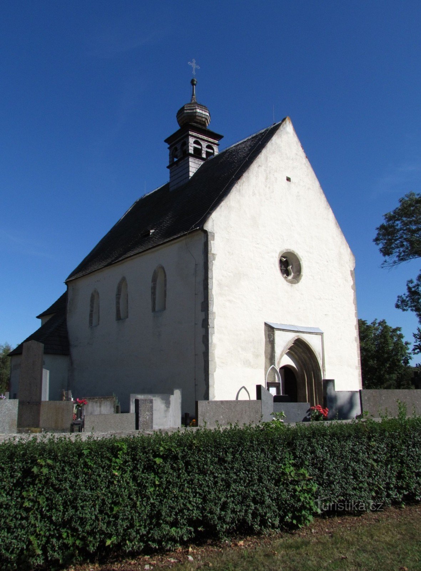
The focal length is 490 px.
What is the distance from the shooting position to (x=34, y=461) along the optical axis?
5574 mm

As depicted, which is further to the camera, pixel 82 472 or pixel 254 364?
pixel 254 364

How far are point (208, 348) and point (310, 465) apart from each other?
7.59m

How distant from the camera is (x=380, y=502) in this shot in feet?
25.3

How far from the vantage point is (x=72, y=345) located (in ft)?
75.1

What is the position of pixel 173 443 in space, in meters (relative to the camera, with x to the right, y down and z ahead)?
(-0.47, 2.01, 6.31)

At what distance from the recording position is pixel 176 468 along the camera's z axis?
20.4ft

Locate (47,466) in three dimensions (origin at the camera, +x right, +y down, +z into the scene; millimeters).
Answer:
(-1848, 2059, 5602)

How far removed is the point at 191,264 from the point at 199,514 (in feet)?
34.1

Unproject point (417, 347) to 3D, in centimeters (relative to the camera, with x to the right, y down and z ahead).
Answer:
(1084, 325, 2580)

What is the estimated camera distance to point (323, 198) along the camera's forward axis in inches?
782

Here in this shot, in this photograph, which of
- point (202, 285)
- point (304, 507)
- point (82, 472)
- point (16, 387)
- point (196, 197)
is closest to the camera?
point (82, 472)

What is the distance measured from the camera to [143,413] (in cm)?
980

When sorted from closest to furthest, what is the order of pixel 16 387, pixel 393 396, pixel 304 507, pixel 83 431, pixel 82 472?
pixel 82 472 < pixel 304 507 < pixel 83 431 < pixel 393 396 < pixel 16 387

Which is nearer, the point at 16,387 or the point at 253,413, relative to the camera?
the point at 253,413

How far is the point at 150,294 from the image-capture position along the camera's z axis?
17.9 metres

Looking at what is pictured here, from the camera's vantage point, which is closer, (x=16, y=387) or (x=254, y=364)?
(x=254, y=364)

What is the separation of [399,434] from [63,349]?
17.7m

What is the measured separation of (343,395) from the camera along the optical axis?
11531 mm

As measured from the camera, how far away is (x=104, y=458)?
19.4ft

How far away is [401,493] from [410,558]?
7.80ft

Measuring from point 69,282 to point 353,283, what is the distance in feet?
43.7

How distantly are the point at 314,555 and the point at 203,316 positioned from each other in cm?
939
